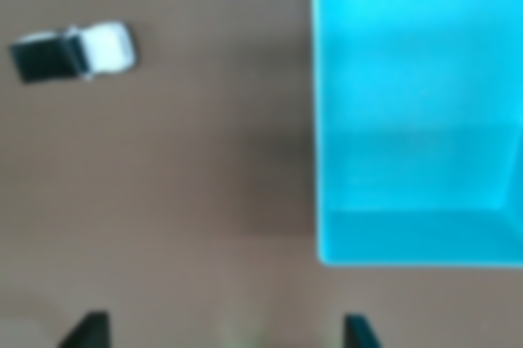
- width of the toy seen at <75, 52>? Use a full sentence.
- The breadth of the toy seen at <75, 52> is about 5.4 centimetres.
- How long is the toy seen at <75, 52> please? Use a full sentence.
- The maximum extent of the toy seen at <75, 52> is roughly 14.4 centimetres.
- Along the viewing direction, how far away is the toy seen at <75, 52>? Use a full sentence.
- The distance between the lens and the toy seen at <75, 52> is 43.5 centimetres.
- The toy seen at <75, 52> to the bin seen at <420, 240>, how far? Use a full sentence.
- The distance of the toy seen at <75, 52> from the bin seen at <420, 240> is about 44.1 centimetres.
